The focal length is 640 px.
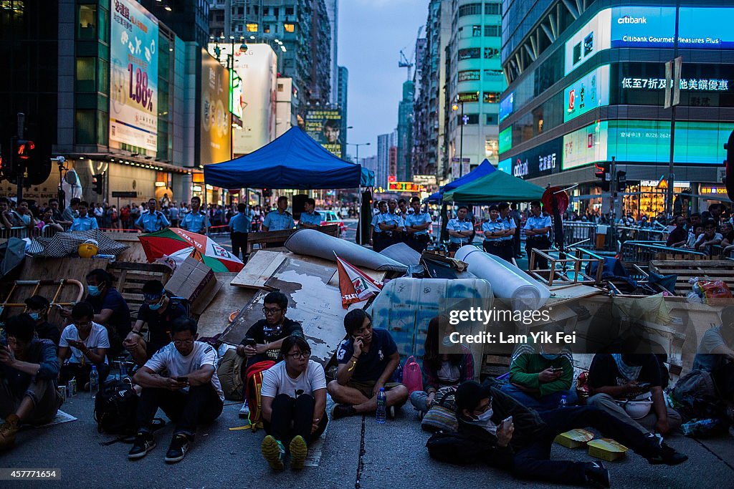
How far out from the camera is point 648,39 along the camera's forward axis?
43.7m

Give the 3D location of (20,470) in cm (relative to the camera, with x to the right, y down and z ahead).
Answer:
(-257, 168, 476)

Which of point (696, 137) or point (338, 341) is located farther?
point (696, 137)

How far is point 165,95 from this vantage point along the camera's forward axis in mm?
50719

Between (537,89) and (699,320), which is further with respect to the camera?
(537,89)

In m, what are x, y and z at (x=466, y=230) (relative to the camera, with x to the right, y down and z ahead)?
(2.32, -0.32, 14.92)

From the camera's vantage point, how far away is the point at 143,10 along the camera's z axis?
44812mm

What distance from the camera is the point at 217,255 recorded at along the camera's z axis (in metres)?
11.7

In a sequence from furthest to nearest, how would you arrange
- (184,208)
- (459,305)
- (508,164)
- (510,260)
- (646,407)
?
1. (508,164)
2. (184,208)
3. (510,260)
4. (459,305)
5. (646,407)

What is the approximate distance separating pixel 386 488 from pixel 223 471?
4.10ft

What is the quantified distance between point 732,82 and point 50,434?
1906 inches

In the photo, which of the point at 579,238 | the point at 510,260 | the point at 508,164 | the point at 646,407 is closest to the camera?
the point at 646,407

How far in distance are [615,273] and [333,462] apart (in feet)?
24.4

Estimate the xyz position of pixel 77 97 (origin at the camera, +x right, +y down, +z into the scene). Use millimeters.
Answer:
(-17196, -8715, 38125)

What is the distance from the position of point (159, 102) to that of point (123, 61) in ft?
26.9

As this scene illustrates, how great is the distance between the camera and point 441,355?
6.33 meters

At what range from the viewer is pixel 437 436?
516cm

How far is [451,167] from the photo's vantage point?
78688mm

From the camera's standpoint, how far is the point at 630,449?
4992 millimetres

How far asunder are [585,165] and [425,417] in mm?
44174

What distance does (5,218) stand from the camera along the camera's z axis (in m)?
13.0

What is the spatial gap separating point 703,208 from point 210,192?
135ft

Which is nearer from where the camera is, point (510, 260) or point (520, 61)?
point (510, 260)
